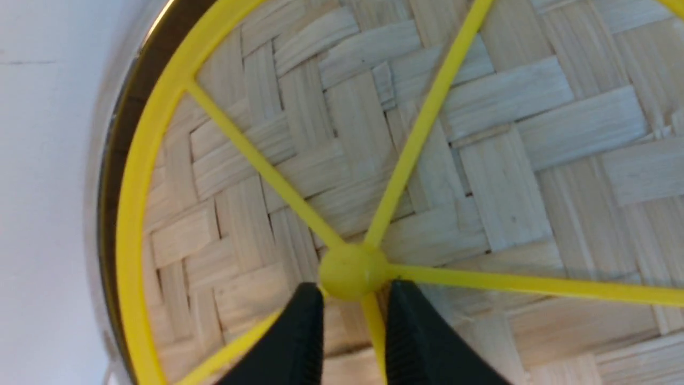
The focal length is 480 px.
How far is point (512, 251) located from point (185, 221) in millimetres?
105

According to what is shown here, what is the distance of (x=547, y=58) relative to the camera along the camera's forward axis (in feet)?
0.424

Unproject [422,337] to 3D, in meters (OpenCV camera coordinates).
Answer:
(0.015, 0.025, 0.088)

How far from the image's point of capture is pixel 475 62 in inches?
5.32

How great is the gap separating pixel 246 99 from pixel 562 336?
0.116 metres

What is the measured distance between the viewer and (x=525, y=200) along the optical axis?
0.126m

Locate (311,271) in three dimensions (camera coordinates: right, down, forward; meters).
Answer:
(-0.009, 0.022, 0.143)

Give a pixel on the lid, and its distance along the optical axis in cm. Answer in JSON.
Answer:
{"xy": [481, 133], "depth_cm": 13.2}

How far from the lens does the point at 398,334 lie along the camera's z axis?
0.098 meters

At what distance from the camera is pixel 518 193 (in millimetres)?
127

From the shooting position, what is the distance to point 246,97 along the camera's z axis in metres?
0.160

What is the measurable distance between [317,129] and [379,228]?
1.47 inches

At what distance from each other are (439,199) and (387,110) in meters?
0.031

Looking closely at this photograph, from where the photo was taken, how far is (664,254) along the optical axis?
11.2 cm

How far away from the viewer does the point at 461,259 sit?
0.130 m
